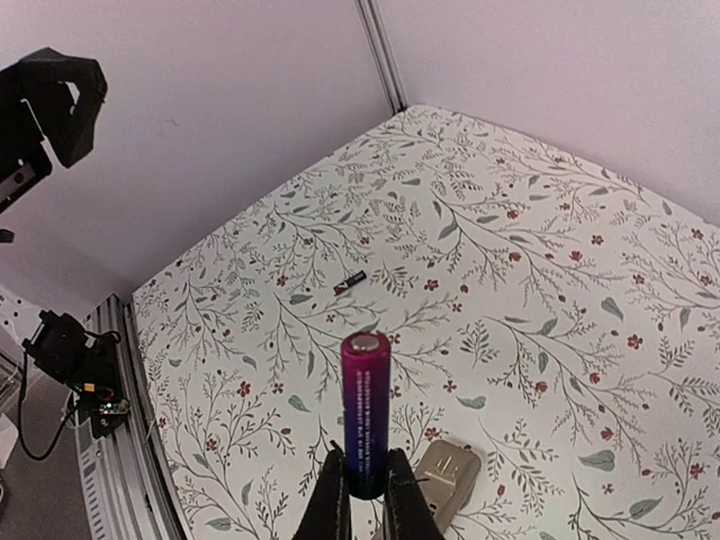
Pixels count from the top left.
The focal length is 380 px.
Query: depth of pixel (540,167)
[cm] A rough figure will do.
Result: 52
Query: Estimate how far pixel (442,286) lies from pixel (187,341) in the physical scene. [cm] A rough figure will do.
Result: 36
Query: What is the depth value of pixel (107,480)? [cm] A rough figure will do.
Result: 37
